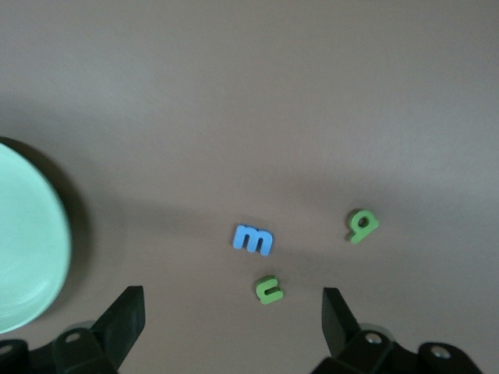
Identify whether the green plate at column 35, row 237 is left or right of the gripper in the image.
left
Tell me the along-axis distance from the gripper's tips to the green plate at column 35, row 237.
13.1 cm
